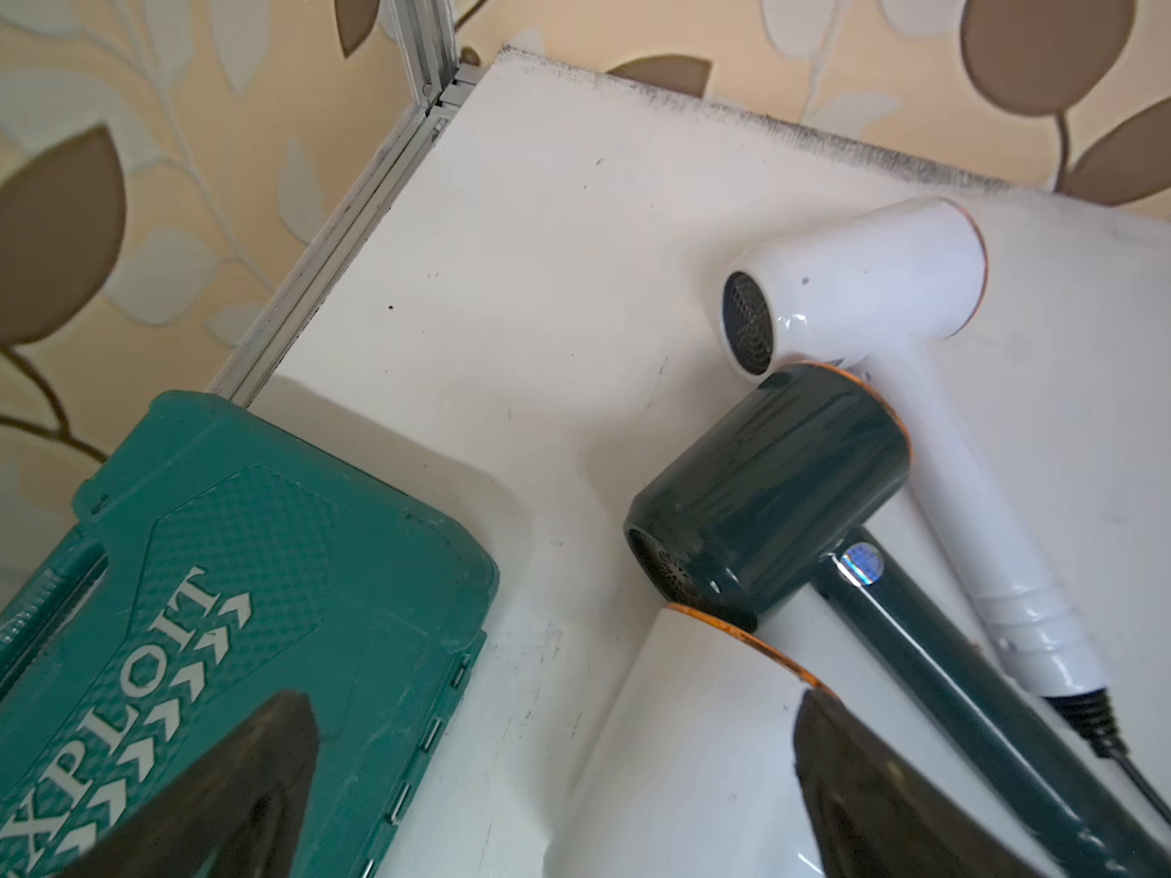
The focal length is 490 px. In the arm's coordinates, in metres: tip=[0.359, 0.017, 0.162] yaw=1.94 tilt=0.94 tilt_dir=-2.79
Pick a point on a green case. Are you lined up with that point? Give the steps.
Green case: pixel (216, 609)
Spot straight below the gripper: (543, 707)
Error right in the picture ≈ -0.138 m
Error up in the picture ≈ 0.034 m
Picture right, in the arm's axes = (cos(yaw), sin(yaw)) = (cos(1.94), sin(1.94)) = (-0.361, 0.933)
Picture up, in the arm's axes = (-sin(yaw), cos(yaw)) = (-0.933, -0.361)
Move = error right · picture right + error up · picture up = -0.138 · (-0.361, 0.933) + 0.034 · (-0.933, -0.361) = (0.018, -0.141) m
Goal = tip + move = (0.359, 0.017) + (0.018, -0.141) = (0.377, -0.124) m
Distance to move = √(0.018² + (-0.141)²) = 0.142 m
Lined up (within 0.02 m)? 0.142 ≥ 0.02, so no
